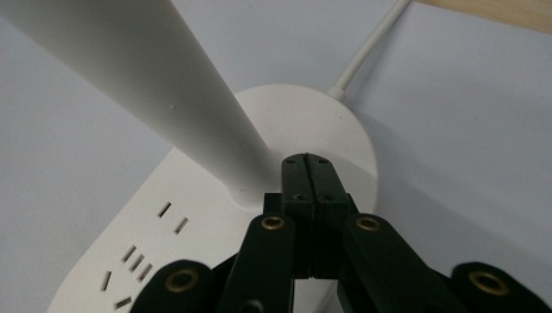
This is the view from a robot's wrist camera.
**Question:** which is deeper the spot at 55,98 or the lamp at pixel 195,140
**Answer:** It's the spot at 55,98.

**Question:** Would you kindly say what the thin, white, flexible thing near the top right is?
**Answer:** It looks like a cable.

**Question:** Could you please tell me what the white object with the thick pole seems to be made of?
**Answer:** It seems to be made of smooth, matte plastic.

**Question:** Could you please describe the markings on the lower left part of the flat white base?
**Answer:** It has several short, dark, narrow slits.

